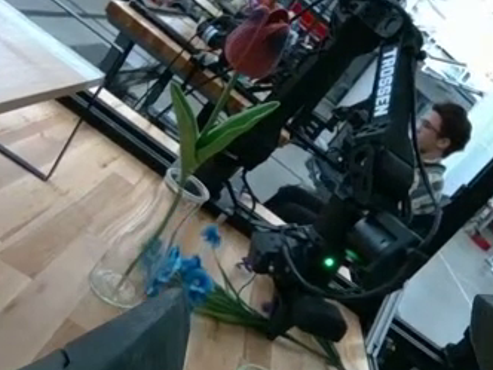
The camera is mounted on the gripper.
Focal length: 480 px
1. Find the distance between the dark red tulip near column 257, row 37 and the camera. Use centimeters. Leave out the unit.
31.1
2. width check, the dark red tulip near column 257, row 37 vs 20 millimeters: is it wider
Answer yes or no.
Yes.
